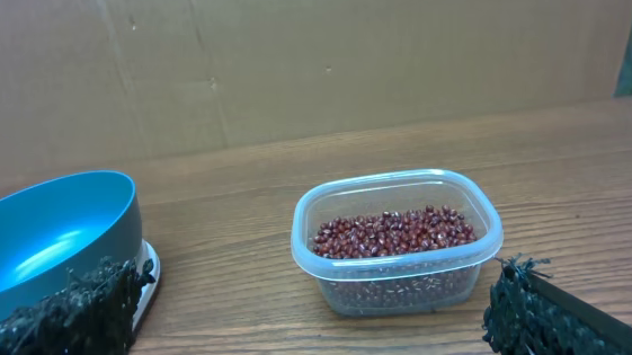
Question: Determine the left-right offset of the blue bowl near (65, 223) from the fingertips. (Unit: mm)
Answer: left: 263

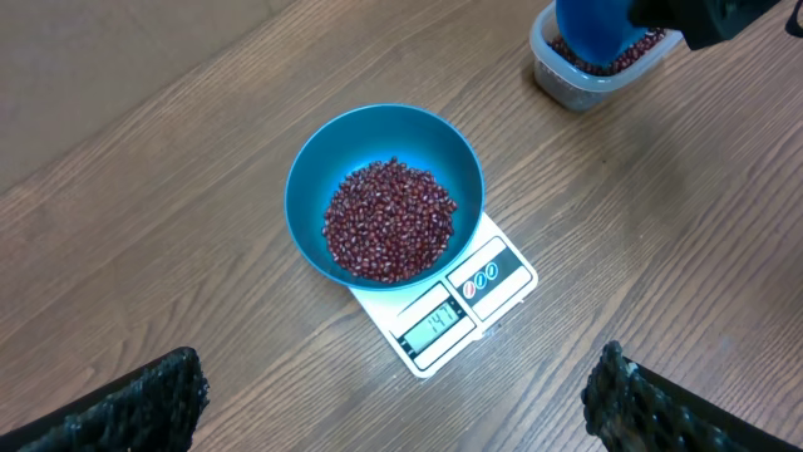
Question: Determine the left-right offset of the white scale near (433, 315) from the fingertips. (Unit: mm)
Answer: right: 29

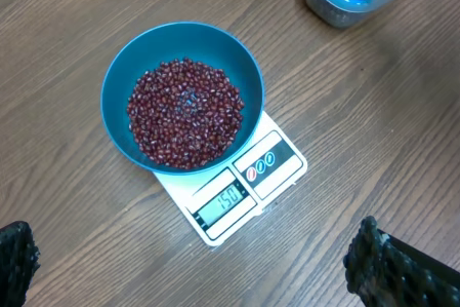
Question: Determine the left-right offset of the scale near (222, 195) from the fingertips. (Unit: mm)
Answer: right: 29

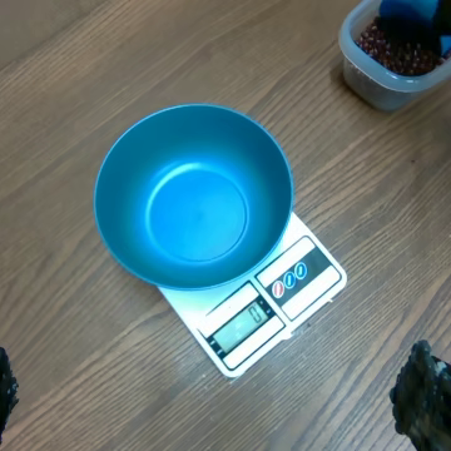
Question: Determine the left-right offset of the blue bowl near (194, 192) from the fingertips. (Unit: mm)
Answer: left: 18

